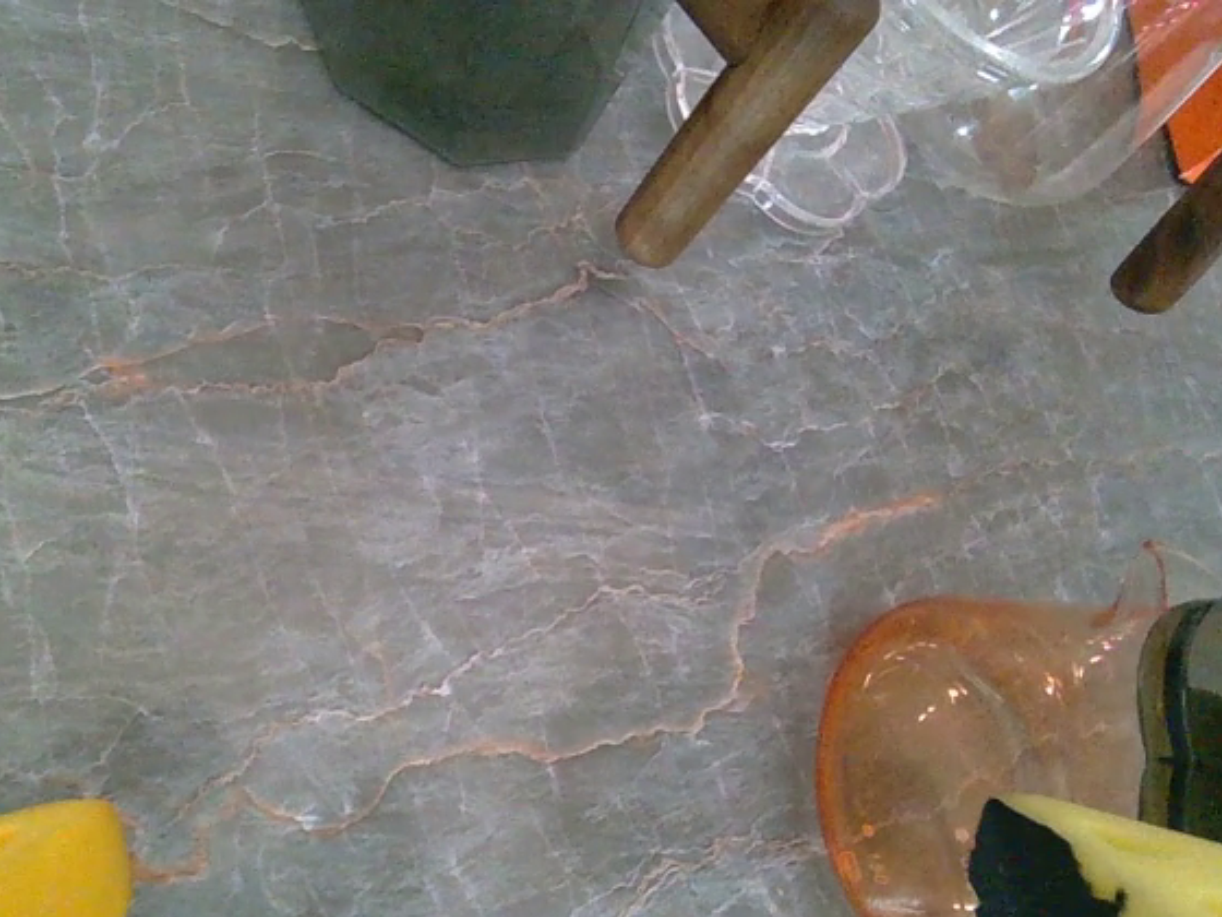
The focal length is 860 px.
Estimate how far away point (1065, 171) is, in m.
0.35
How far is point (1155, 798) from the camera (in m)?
0.15
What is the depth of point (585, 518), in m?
0.22
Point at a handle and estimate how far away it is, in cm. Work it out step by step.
Location: (1203, 223)
Opposite edges: (1172, 208), (1221, 252)
Size in pixels = √((1221 − 1172)² + (252 − 208)²) = 66 px
True size ≈ 2.0 cm
Depth = focal length × true size / size in pixels = 860 × 2.0 / 66 = 26.1 cm
